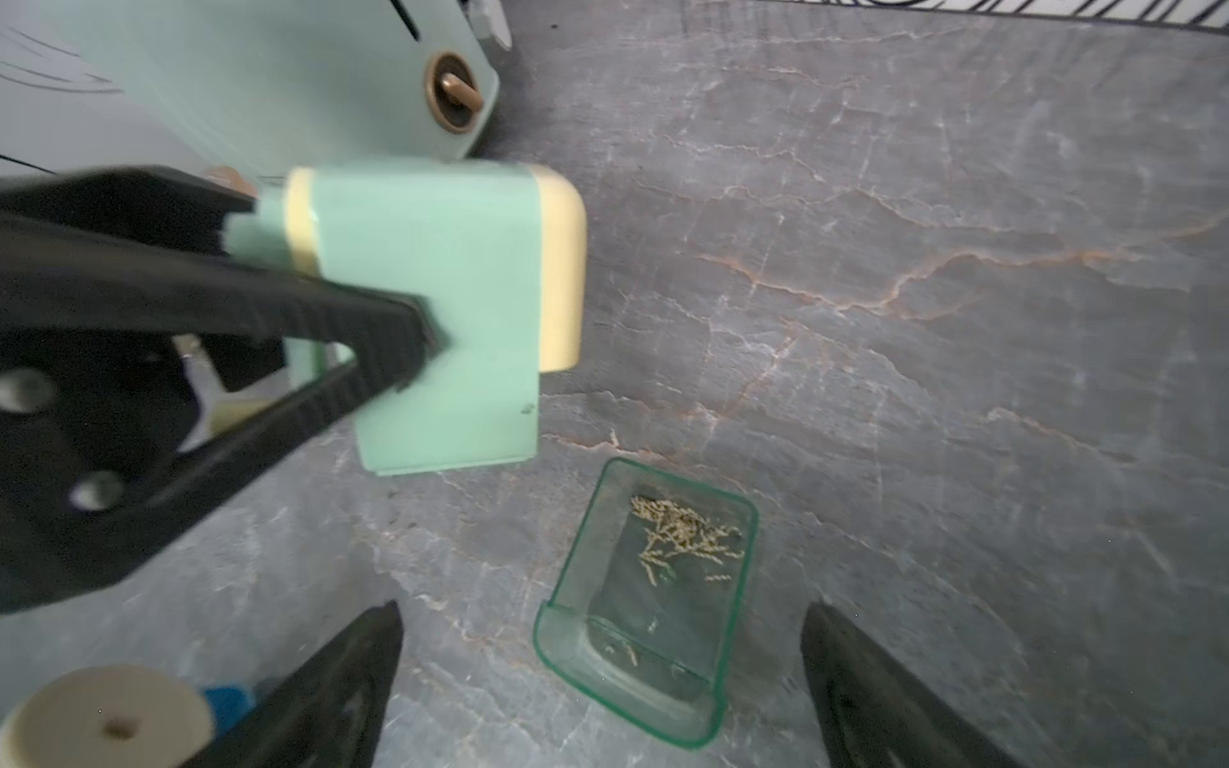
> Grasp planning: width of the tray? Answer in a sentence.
The real width of the tray is roughly 64mm.
